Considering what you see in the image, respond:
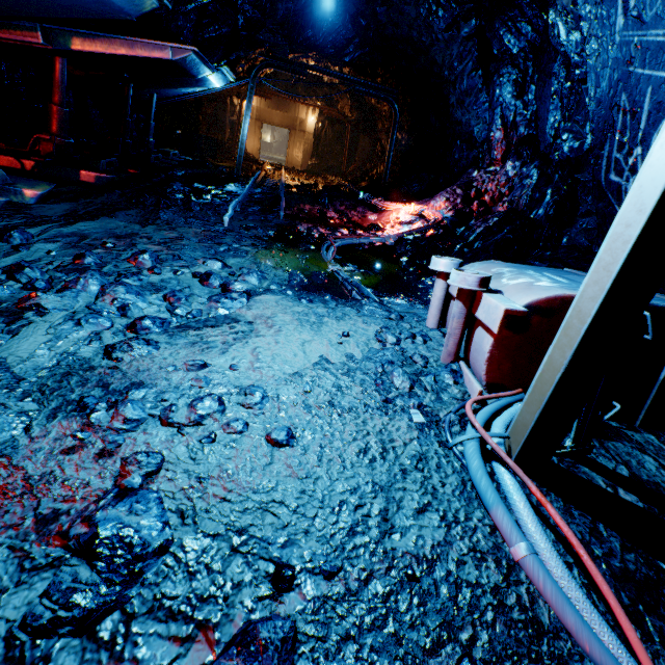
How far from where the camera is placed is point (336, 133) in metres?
21.6

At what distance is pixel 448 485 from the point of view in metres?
1.46

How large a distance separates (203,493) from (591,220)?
5.36 meters

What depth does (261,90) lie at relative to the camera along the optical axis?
18484 millimetres

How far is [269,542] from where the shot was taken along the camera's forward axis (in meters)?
1.10

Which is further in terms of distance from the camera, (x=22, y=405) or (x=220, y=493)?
(x=22, y=405)

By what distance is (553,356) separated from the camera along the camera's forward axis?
56.4 inches

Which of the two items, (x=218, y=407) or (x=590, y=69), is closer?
(x=218, y=407)

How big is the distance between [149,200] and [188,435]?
5144mm

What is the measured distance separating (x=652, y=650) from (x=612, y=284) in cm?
120

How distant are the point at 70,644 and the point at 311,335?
1.88m

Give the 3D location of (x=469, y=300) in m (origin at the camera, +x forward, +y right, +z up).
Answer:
(2.27, 0.93, 0.22)

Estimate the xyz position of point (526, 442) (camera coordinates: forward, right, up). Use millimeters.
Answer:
(1572, 916, -518)

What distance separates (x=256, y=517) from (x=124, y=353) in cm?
125

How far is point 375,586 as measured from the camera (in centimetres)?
105

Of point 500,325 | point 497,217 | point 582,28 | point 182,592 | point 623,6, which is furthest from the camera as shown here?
point 497,217

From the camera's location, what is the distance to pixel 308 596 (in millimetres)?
995

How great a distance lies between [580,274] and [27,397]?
3889 mm

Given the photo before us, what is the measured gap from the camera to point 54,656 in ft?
2.57

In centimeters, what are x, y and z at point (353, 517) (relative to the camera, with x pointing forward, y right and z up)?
(123, 8, -69)

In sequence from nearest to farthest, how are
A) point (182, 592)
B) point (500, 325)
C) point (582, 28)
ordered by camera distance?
point (182, 592)
point (500, 325)
point (582, 28)

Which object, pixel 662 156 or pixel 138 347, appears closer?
pixel 662 156

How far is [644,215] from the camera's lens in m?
1.10
